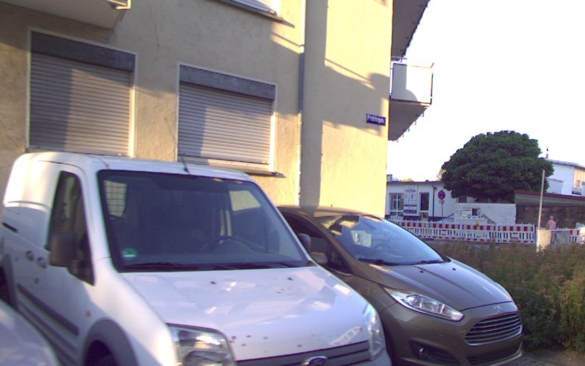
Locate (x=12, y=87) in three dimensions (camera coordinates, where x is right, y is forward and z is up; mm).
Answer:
(-3804, 7681, 1230)

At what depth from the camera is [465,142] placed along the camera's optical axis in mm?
37741

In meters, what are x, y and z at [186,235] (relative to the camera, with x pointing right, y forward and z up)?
(-0.96, 4.99, -0.47)

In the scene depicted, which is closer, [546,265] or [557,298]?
[557,298]

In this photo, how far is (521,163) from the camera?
3433cm

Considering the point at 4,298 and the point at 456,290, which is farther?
the point at 456,290

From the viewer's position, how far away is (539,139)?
3702 centimetres

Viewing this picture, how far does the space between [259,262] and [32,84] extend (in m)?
5.79

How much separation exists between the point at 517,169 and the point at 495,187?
2066 millimetres

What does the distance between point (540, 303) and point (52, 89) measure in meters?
7.05

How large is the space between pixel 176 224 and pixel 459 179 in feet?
113

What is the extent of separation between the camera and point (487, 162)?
3532cm

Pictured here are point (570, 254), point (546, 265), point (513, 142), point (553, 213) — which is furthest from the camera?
point (513, 142)

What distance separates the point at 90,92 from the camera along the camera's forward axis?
8424mm

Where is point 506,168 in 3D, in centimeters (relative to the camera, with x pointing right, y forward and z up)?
(1409, 3570, 91)

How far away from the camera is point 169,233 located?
486cm

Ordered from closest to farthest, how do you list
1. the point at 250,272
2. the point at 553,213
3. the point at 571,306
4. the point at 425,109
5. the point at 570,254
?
the point at 250,272, the point at 571,306, the point at 570,254, the point at 425,109, the point at 553,213

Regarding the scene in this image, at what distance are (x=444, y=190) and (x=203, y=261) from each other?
34.6m

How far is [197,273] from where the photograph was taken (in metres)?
3.28

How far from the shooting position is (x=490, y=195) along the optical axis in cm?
3852

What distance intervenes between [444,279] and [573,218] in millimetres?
30618

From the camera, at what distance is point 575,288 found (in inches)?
229

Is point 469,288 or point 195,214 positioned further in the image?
point 195,214
